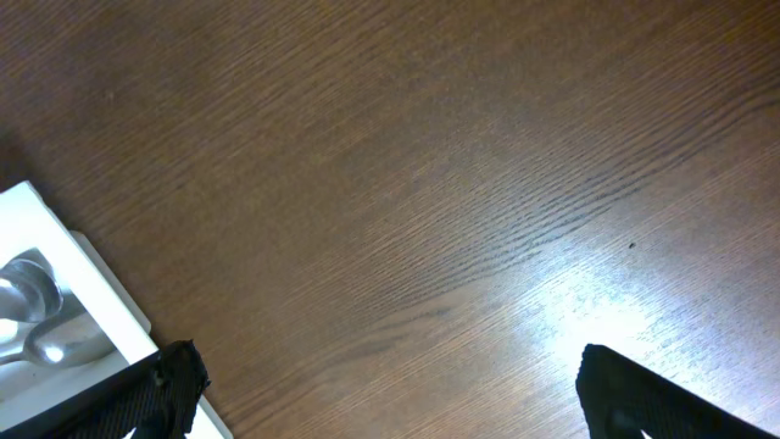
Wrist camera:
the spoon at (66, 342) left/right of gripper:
Left
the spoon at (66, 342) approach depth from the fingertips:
0.120 metres
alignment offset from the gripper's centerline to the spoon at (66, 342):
0.204 metres left, then 0.104 metres down
